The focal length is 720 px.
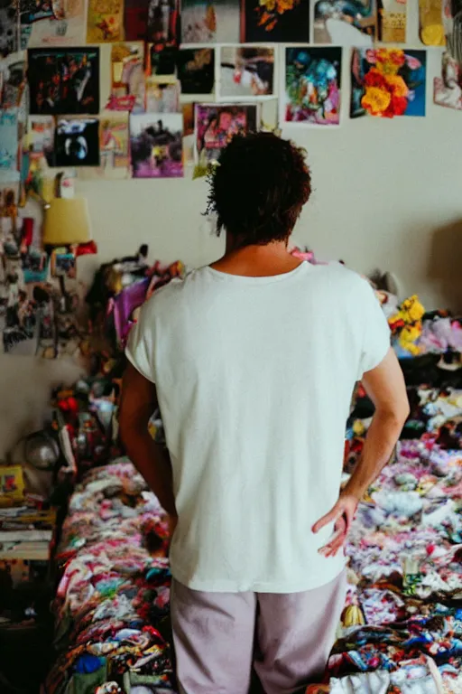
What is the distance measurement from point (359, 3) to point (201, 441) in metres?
2.58

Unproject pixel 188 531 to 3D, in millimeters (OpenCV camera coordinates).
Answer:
(-69, 297, 1158)

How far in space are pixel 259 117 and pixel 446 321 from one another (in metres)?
1.16

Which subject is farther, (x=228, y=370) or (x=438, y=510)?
(x=438, y=510)

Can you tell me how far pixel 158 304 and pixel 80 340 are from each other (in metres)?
2.13

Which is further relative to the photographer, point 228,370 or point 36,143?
point 36,143

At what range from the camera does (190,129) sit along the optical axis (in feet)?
10.0

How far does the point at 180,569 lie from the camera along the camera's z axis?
3.89ft

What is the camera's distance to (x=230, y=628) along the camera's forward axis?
1192mm

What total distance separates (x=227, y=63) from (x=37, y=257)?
3.78 feet

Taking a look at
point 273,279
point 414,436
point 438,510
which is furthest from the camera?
point 414,436

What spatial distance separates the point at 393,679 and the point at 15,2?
2935 millimetres

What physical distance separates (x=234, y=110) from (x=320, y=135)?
39cm

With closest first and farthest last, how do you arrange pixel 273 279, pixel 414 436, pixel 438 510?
pixel 273 279 < pixel 438 510 < pixel 414 436

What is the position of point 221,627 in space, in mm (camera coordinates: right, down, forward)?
(-16, 463, 1189)

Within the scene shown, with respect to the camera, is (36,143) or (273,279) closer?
(273,279)

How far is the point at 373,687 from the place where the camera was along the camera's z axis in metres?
1.36

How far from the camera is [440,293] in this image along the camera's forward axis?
3.21m

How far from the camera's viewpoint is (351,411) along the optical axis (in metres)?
2.77

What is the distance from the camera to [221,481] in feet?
3.60

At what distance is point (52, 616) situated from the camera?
2510 millimetres

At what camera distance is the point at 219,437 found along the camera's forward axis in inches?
42.5

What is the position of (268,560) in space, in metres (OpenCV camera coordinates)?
(0.06, 0.33, 1.12)
